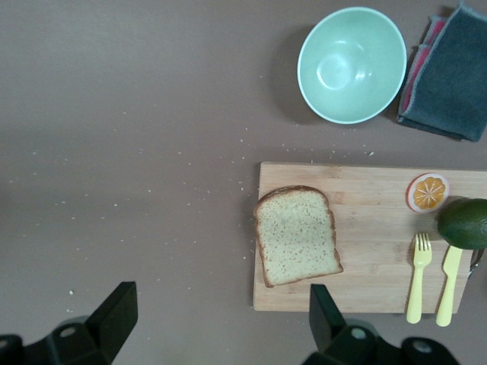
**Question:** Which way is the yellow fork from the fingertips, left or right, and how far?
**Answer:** Right: 27.2 cm.

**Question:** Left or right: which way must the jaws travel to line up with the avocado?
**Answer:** Right.

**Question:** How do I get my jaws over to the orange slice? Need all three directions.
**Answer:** Right: 26.3 cm, then up: 2.1 cm, then forward: 23.9 cm.

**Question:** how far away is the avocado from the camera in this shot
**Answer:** Roughly 36.5 cm.

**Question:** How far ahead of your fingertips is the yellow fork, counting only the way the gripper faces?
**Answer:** Roughly 26.4 cm.

